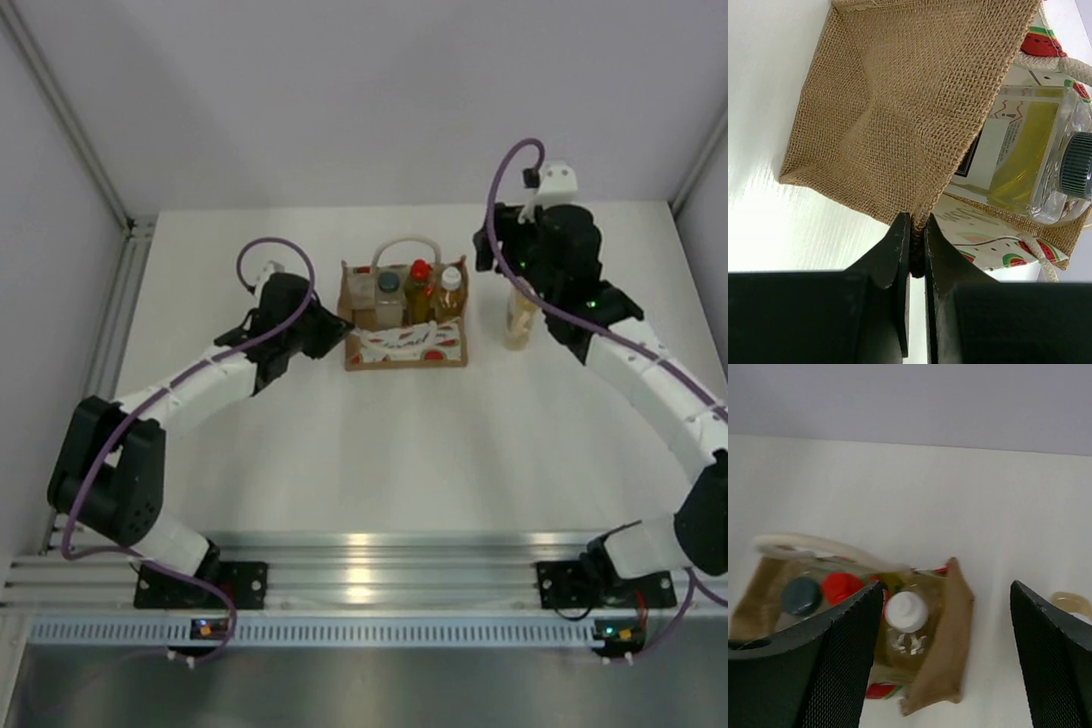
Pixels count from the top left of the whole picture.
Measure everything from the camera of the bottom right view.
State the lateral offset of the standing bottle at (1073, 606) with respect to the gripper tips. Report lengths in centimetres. Just about 10.5 centimetres to the right.
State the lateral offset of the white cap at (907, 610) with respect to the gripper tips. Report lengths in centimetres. Just about 3.3 centimetres to the left.
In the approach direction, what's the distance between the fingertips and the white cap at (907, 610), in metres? The white cap at (907, 610): 0.035 metres.
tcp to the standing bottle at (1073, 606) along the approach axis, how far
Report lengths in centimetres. 4.2 centimetres or so.
